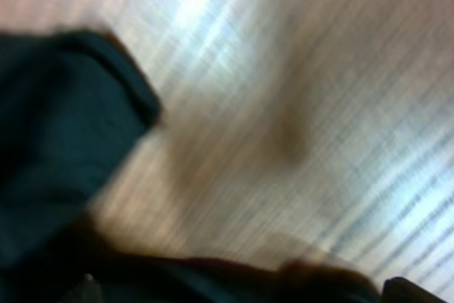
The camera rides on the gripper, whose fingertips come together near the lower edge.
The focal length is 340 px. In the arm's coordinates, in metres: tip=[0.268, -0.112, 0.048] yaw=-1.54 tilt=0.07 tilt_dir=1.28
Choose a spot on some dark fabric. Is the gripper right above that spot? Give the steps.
Dark fabric: pixel (32, 109)
Where the gripper would land: (249, 198)
Gap right in the image ~ -0.090 m
Gap up in the image ~ 0.037 m
Image right, in the arm's axes = (cos(yaw), sin(yaw)) = (cos(-1.54), sin(-1.54)) = (0.031, -1.000)
Image up, in the arm's axes = (-sin(yaw), cos(yaw)) = (1.000, 0.031)
Move = gap right * image right + gap up * image up = -0.090 * (0.031, -1.000) + 0.037 * (1.000, 0.031) = (0.034, 0.091) m
Goal = tip + move = (0.268, -0.112) + (0.034, 0.091) = (0.302, -0.021) m
Distance to move = sqrt(0.034**2 + 0.091**2) = 0.097 m
Lined up (within 0.02 m)? 0.097 >= 0.02, so no
